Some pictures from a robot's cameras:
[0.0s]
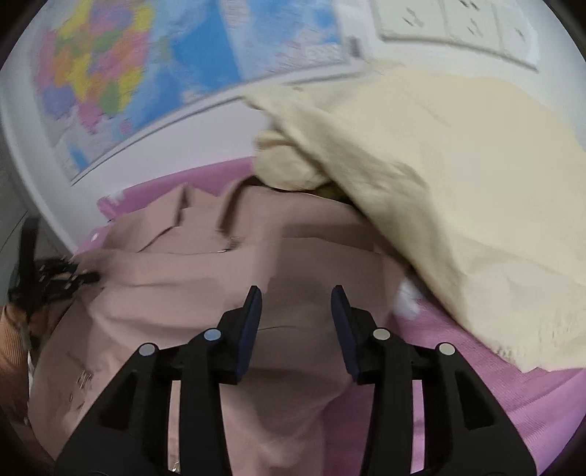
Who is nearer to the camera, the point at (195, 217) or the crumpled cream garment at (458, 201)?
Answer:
crumpled cream garment at (458, 201)
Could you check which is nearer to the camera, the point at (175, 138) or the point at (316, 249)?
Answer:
point at (316, 249)
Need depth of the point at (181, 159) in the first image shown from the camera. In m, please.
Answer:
0.379
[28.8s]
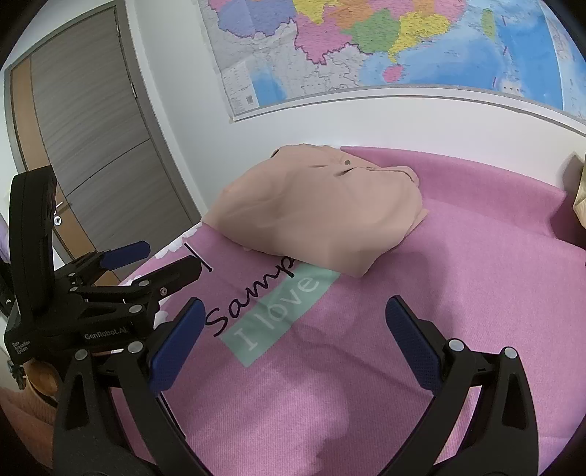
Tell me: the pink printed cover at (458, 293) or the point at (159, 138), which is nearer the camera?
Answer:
pink printed cover at (458, 293)
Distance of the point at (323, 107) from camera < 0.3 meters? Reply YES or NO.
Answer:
NO.
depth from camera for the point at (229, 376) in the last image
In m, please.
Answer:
0.166
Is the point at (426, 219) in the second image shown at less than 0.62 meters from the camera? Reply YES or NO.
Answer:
YES.
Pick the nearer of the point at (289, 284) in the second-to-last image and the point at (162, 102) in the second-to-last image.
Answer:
point at (289, 284) in the second-to-last image
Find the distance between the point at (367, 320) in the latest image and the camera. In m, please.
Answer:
0.184
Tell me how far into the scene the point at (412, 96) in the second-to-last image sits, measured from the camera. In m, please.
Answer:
0.131
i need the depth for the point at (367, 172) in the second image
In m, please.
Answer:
0.304
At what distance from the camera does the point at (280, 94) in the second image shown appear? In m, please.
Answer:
0.410
